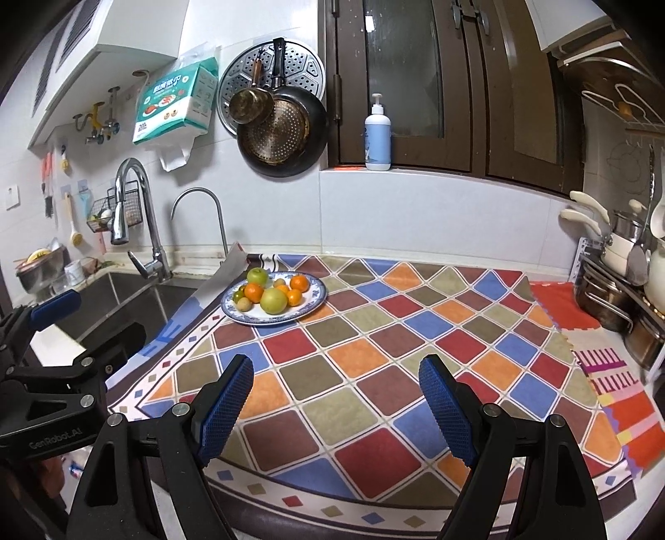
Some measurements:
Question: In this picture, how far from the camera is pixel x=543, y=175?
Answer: 0.478 m

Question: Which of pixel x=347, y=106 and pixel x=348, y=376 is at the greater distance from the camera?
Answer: pixel x=347, y=106

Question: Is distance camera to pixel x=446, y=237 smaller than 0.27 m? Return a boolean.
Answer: false

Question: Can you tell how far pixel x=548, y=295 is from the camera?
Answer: 0.485 m

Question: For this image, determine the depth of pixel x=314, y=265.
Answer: 0.623 m

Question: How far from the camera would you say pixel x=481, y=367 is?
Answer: 0.327 m

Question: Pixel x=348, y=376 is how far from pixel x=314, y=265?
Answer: 0.345 m

